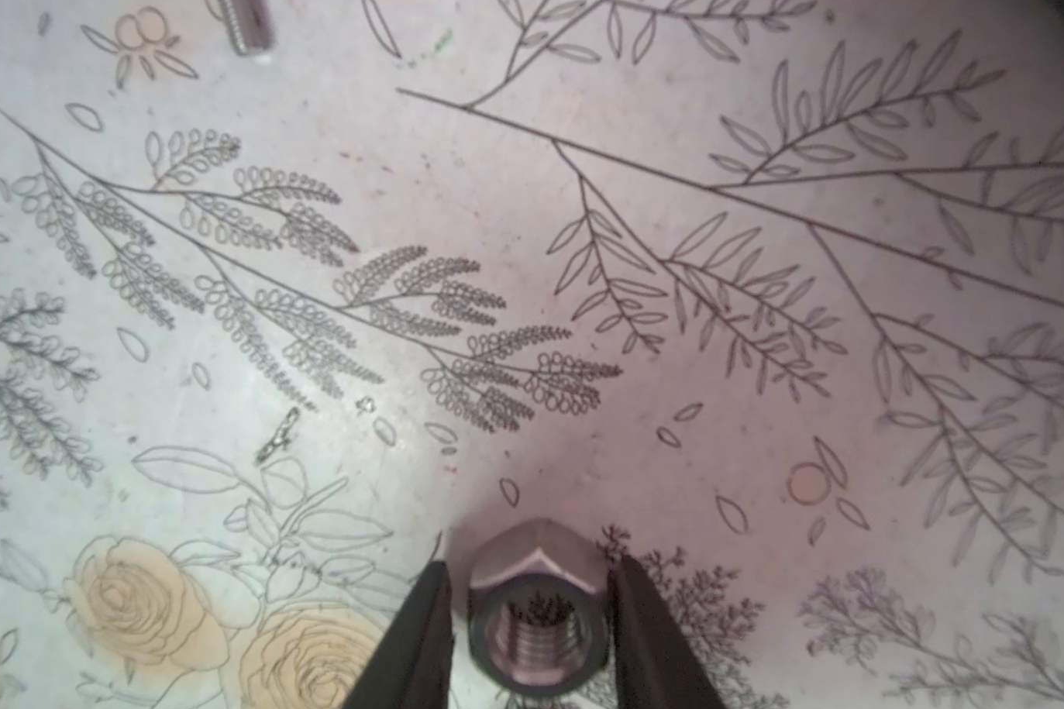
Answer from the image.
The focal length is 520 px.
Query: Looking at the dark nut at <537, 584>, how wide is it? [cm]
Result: 2.4 cm
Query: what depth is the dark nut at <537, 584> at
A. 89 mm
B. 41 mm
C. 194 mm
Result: A
